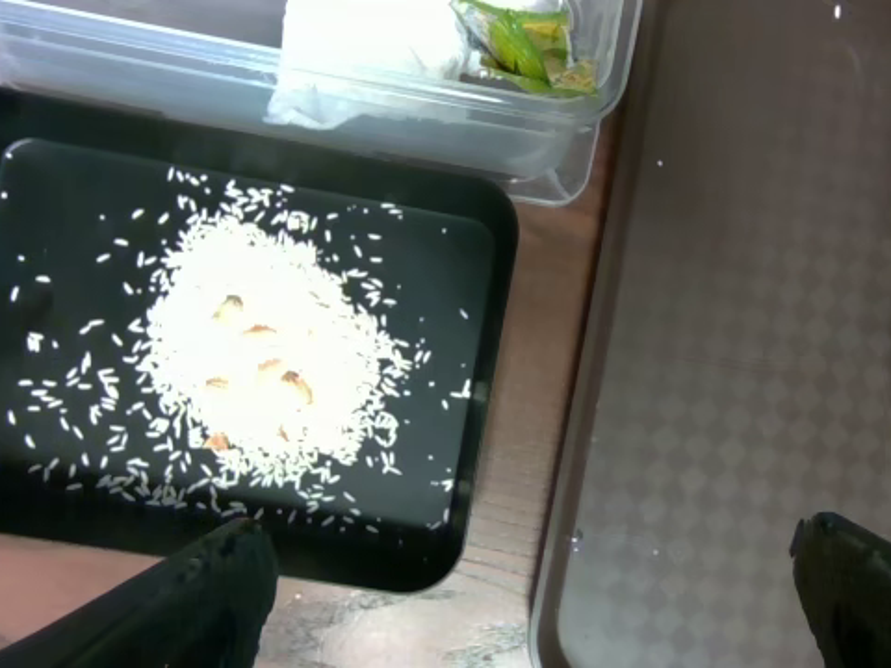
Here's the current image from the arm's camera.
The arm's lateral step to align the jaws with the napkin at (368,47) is 8.0 cm to the left.
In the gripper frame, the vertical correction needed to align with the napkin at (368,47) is 7.0 cm up.
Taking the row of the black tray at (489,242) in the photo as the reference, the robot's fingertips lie below it.
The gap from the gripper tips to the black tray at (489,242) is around 23.2 cm.
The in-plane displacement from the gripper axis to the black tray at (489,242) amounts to 2.1 cm to the left and 2.2 cm down.
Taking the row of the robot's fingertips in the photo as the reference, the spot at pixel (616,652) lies below it.
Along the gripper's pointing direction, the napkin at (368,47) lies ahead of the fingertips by 26.1 cm.
